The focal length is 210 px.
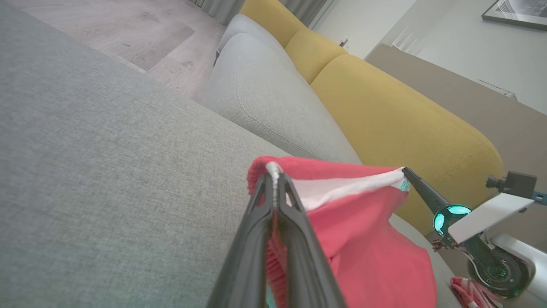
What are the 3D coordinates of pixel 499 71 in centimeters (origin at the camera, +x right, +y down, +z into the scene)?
(122.2, -49.7, 105.5)

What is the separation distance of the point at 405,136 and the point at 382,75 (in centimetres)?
45.1

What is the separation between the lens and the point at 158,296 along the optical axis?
99mm

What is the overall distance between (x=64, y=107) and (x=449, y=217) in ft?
1.268

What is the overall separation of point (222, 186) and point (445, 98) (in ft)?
4.095

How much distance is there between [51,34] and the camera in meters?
0.190

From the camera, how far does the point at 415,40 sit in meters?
1.596

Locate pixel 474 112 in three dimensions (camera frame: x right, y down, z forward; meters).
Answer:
(0.863, -0.219, 0.858)

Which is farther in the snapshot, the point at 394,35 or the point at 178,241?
the point at 394,35

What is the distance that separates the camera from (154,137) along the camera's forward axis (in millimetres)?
169

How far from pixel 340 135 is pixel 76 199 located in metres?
0.764

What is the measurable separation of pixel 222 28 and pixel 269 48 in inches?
77.49

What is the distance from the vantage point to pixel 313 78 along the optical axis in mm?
1545

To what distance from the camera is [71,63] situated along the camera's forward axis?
17.3cm

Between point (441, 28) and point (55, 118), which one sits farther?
point (441, 28)

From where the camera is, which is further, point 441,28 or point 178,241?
point 441,28

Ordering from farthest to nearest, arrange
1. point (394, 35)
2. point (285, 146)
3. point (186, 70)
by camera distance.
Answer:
point (394, 35) > point (186, 70) > point (285, 146)

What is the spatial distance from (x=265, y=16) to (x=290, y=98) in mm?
2147

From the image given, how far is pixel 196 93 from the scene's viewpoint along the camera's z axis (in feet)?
3.541

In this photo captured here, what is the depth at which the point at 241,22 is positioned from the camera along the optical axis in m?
1.598

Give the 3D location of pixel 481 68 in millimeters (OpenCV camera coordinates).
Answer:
(1203, -551, 1143)

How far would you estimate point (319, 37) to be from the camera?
1.832m

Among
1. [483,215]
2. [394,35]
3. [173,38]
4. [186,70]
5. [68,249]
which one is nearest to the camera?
[68,249]
